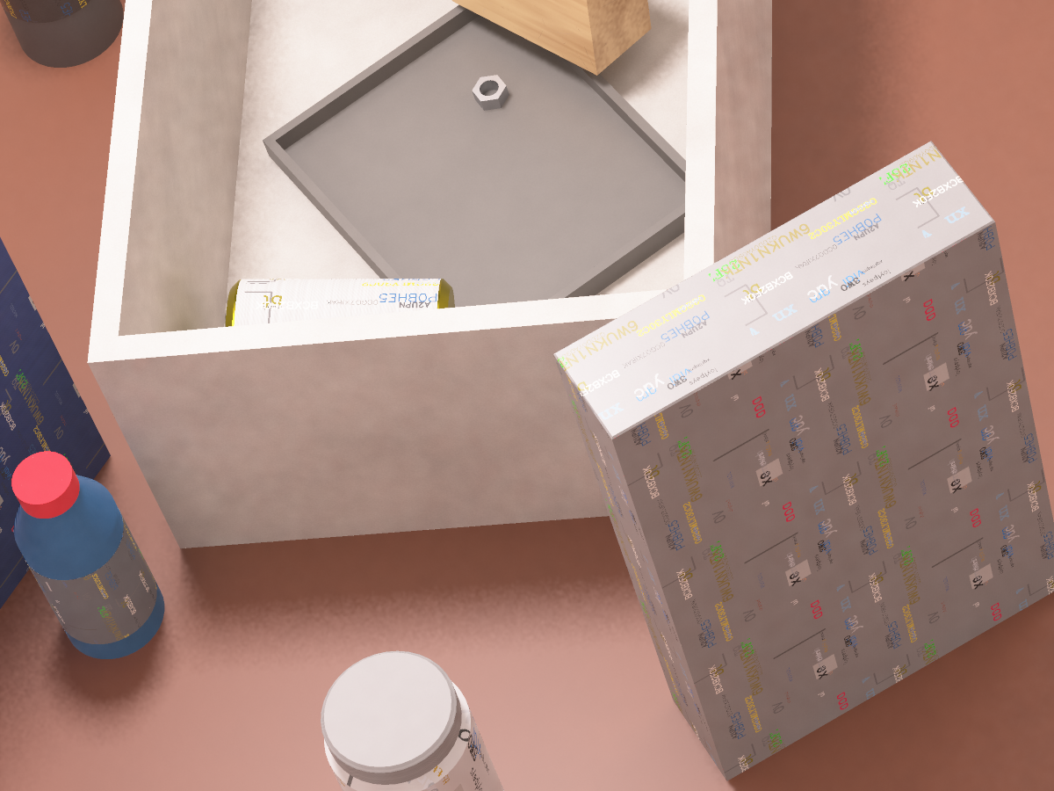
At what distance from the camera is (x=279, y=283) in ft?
7.438

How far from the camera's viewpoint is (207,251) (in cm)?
234.4

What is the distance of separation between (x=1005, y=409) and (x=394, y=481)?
13.41 inches

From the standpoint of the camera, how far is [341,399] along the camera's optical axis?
2178 mm

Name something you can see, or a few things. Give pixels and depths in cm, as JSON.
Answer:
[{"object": "tray", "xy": [487, 174], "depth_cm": 238.1}, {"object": "box", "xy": [821, 458], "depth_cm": 200.2}]

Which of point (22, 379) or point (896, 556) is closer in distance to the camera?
point (896, 556)

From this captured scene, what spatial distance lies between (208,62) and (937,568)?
1.674 ft

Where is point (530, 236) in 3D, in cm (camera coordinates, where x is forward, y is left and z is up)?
(235.4, -0.2, 8.2)

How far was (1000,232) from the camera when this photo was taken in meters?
2.304

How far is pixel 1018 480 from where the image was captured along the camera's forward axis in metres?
2.095

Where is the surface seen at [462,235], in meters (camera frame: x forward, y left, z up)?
(2.363, 0.033, 0.083)

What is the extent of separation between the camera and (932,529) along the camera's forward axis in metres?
2.089

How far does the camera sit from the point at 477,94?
7.878 feet

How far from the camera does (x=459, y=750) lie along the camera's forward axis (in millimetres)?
2045

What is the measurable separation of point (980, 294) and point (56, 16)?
2.218 ft

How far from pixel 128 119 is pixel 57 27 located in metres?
0.238

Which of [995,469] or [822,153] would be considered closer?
[995,469]

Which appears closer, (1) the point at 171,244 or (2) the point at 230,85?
(1) the point at 171,244
